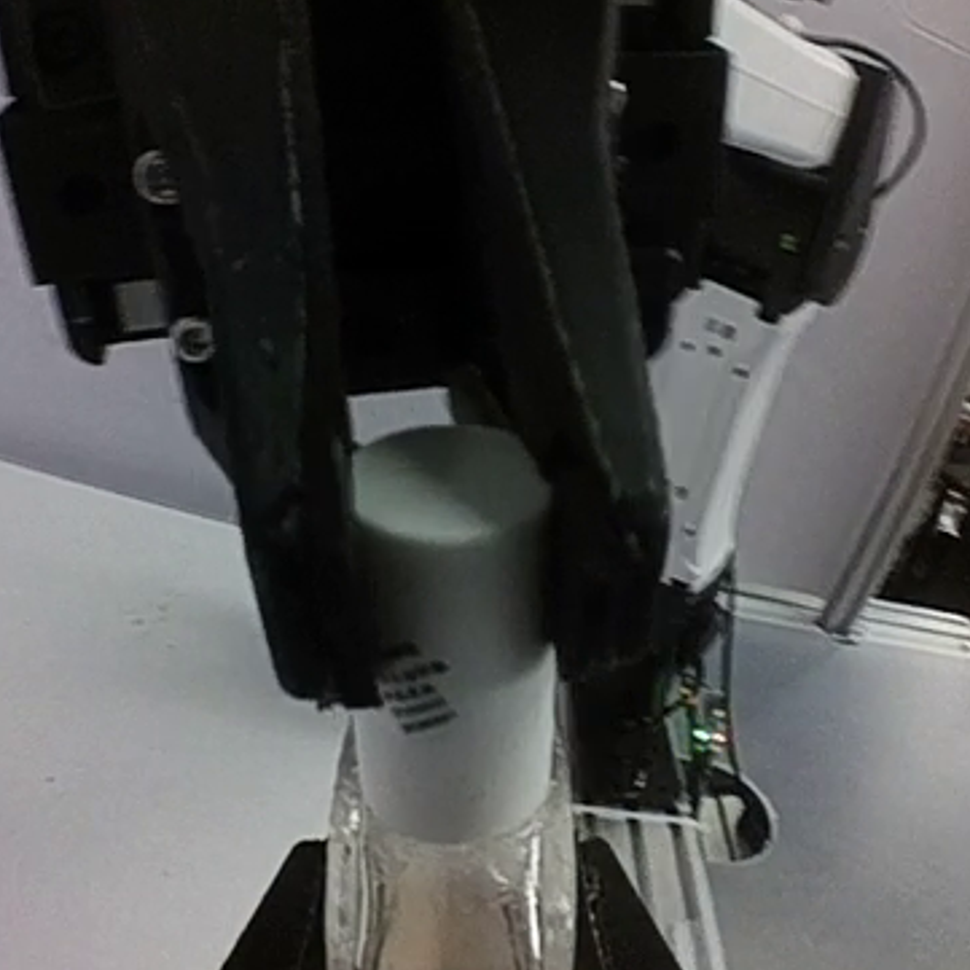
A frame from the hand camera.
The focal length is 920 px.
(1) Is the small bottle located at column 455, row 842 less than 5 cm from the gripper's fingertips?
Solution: Yes
